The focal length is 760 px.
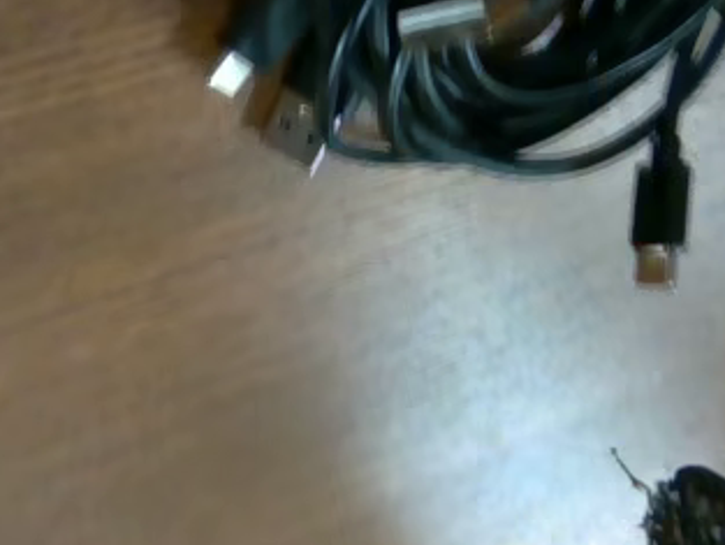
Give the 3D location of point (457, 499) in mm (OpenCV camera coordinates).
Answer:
(31, 74, 251)

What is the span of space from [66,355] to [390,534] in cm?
13.2

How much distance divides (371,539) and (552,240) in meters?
0.11

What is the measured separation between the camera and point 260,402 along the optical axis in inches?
7.37

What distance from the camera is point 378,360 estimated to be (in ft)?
0.65

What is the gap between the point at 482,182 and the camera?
17.8cm

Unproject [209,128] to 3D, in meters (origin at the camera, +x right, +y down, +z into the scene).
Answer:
(-0.029, -0.027, 0.141)

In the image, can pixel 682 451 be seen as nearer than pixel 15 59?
No

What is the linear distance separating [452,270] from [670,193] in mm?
64

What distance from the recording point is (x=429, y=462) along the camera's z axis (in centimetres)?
23.2

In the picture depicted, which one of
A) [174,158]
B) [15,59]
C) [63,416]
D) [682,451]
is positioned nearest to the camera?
[15,59]

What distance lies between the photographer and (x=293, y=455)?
20.4 cm

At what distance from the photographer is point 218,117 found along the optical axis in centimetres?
14.0

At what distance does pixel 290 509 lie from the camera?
217mm

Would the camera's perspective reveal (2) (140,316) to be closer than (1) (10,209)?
No

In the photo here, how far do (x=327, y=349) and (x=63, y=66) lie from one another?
9.3 centimetres

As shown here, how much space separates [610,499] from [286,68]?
22.8 cm

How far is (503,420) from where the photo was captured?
9.29 inches

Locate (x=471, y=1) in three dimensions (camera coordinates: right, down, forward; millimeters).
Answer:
(18, -45, 123)

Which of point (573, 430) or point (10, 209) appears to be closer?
point (10, 209)

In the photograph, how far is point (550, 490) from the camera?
0.27m

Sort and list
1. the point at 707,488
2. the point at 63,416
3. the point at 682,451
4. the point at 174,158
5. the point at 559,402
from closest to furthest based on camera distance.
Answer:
the point at 707,488
the point at 174,158
the point at 63,416
the point at 559,402
the point at 682,451

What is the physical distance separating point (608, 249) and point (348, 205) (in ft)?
0.28
